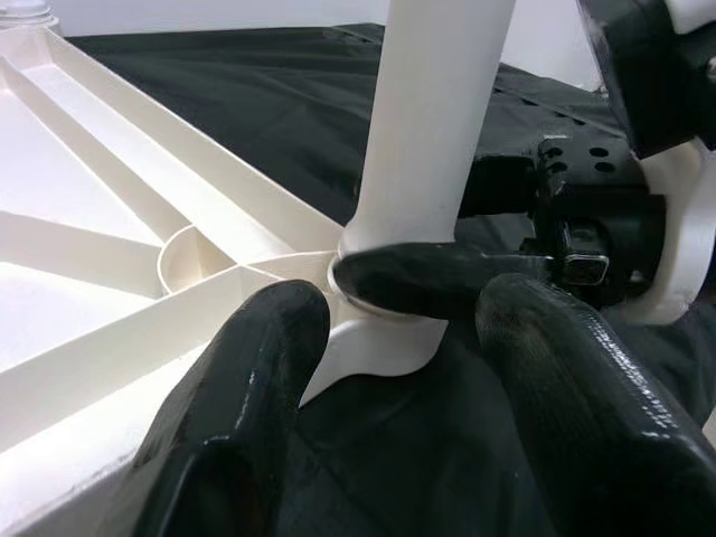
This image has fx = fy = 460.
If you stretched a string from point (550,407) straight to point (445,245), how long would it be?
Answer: 3.1 in
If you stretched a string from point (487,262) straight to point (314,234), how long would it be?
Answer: 3.4 in
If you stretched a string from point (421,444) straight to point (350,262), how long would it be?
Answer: 3.0 in
